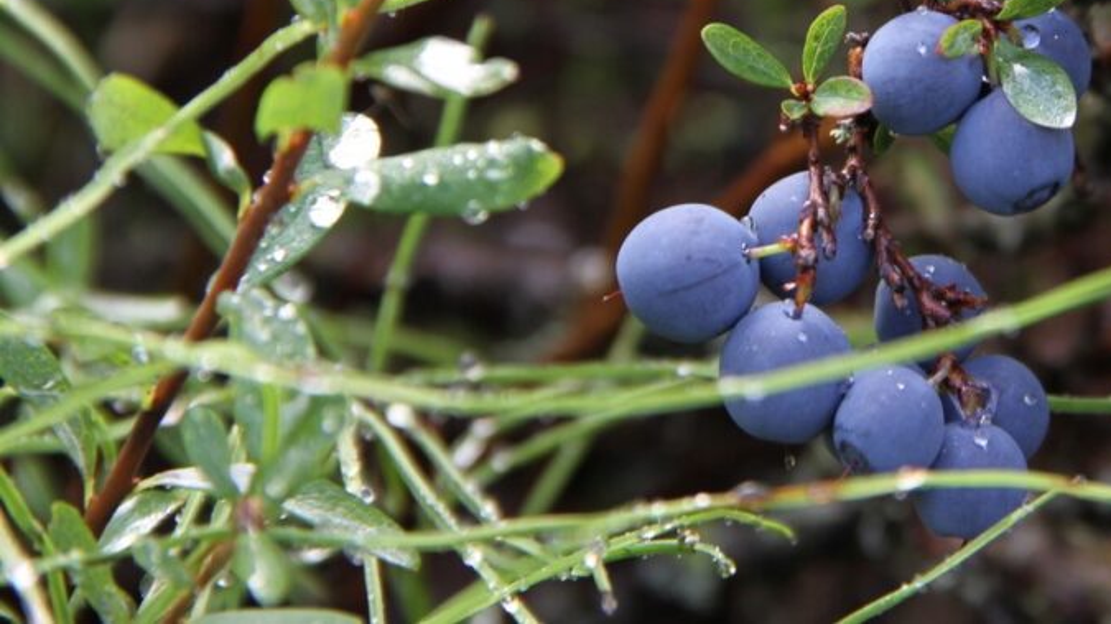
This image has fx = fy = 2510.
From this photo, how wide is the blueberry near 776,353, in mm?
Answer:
~10 mm
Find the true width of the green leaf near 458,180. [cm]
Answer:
~0.5 cm
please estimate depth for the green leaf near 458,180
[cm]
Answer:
~17.8 cm
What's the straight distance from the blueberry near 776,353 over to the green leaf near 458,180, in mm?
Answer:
~28 mm
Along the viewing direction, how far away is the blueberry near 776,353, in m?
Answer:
~0.188 m
